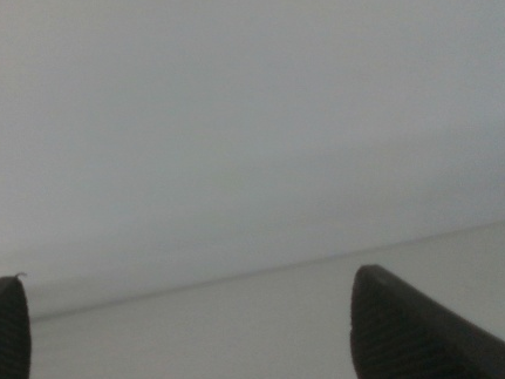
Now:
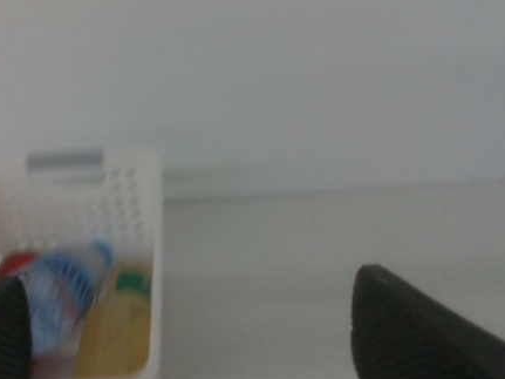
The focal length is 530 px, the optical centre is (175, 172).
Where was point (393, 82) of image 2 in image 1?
[220, 190]
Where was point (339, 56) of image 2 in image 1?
[168, 174]
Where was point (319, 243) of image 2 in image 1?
[165, 350]
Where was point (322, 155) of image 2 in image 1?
[164, 256]
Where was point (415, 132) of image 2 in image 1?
[245, 227]
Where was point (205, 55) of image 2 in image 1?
[36, 185]
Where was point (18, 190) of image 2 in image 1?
out of view
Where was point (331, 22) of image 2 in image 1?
[156, 147]
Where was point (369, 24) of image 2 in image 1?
[192, 145]
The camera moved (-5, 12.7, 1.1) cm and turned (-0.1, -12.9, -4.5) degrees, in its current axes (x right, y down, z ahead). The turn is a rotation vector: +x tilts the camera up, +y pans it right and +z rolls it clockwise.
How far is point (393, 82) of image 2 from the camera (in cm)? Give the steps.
In image 1: (220, 190)
Lens distortion: small
With the camera's turn undone = (220, 190) rotated by (0.1, 12.9, 4.5) degrees = (343, 198)
Shift in y = 198 - 82 = 116 px
Pixels from centre = 198 - 172 = 26 px
Depth = (focal length * move down - pixels from centre * move ahead) / shift = (530 * 12.7 - 26 * 1.1) / 116 = (6731 - 28.6) / 116 = 6702.4 / 116 = 57.8 cm
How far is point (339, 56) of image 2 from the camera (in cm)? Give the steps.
In image 1: (168, 174)
Lens distortion: small
With the camera's turn undone = (168, 174) rotated by (0.1, 12.9, 4.5) degrees = (289, 177)
Shift in y = 177 - 56 = 121 px
Pixels from centre = 177 - 172 = 5 px
Depth = (focal length * move down - pixels from centre * move ahead) / shift = (530 * 12.7 - 5 * 1.1) / 121 = (6731 - 5.5) / 121 = 6725.5 / 121 = 55.6 cm
